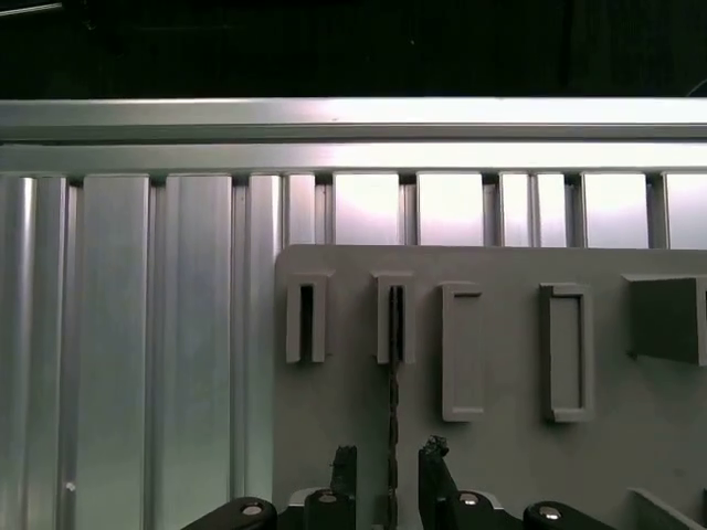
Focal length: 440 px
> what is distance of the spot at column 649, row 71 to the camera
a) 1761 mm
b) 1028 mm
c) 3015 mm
b) 1028 mm
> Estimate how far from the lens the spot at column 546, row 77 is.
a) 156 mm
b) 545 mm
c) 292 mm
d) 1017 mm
d) 1017 mm
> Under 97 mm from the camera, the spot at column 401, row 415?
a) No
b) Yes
a) No
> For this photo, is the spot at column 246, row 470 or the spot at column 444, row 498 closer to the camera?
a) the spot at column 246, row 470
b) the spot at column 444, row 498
b) the spot at column 444, row 498
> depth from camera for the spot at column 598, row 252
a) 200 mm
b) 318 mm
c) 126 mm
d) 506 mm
a) 200 mm
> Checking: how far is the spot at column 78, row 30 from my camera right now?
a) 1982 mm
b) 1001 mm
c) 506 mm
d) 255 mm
b) 1001 mm
